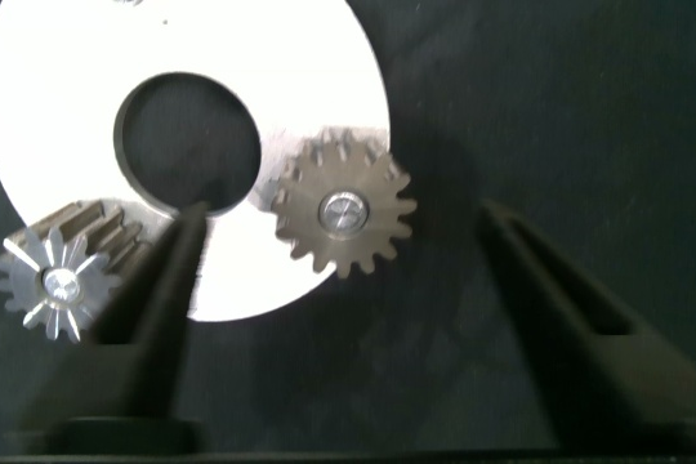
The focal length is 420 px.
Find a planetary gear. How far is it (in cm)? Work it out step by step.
Location: (344, 212)
Endpoints: (285, 171), (395, 238)
Span in pixels = √((395 - 285)² + (238 - 171)²) = 129 px
True span ≈ 4.0 cm
Distance = focal length · true span / span in pixels = 420 · 4.0 / 129 = 13.0 cm
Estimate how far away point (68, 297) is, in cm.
13.2
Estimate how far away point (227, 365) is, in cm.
18.6
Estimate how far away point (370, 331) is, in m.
0.179
